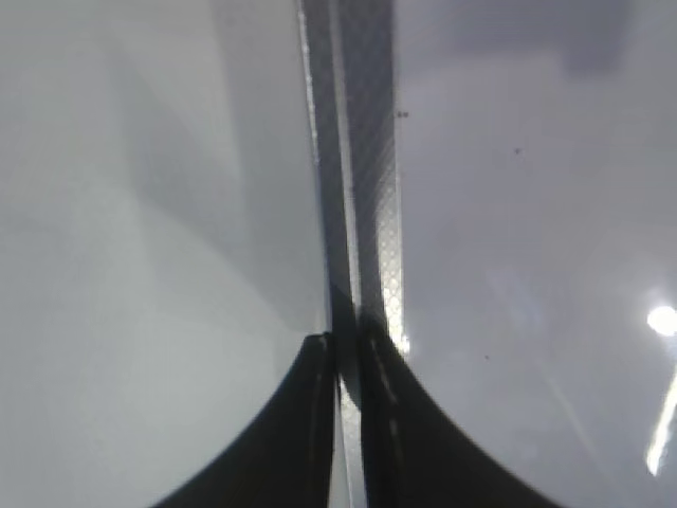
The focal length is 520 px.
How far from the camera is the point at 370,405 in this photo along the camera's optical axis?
0.092 m

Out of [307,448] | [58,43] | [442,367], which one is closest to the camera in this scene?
[307,448]

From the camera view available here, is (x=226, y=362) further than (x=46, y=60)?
Yes

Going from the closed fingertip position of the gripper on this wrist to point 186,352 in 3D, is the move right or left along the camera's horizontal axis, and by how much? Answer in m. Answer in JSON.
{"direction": "left", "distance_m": 0.052}

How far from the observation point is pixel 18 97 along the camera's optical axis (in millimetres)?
131

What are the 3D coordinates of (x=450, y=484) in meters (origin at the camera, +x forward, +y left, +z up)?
(0.065, -0.014, -0.031)

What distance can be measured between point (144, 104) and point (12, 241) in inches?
2.23

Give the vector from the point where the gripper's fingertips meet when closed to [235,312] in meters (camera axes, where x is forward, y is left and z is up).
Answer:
(0.045, 0.035, 0.011)

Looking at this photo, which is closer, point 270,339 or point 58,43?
point 58,43

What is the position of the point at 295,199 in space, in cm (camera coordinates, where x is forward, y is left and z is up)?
(14.7, 1.2, 1.1)

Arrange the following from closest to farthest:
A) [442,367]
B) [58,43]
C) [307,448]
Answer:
[307,448] < [58,43] < [442,367]

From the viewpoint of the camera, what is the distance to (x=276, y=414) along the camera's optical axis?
0.084m

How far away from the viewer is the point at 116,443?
186mm

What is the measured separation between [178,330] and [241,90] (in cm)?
7.9

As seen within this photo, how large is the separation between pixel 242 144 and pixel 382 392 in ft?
0.264

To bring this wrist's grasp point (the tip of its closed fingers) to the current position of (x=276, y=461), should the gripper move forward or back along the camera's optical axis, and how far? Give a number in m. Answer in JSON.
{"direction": "back", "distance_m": 0.049}

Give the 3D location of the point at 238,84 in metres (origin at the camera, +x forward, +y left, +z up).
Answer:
(0.135, 0.026, 0.039)

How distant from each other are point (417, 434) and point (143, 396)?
129 mm

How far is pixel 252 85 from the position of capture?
5.32 inches

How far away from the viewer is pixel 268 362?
17.6cm

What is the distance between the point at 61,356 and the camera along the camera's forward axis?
167 millimetres

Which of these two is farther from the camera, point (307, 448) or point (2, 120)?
point (2, 120)

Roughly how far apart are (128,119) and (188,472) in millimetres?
132

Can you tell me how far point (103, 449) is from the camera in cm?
18.6

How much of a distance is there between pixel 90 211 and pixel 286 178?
5.5cm

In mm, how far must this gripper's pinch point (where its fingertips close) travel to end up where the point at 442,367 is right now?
60

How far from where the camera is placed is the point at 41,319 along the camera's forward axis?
16.0 cm
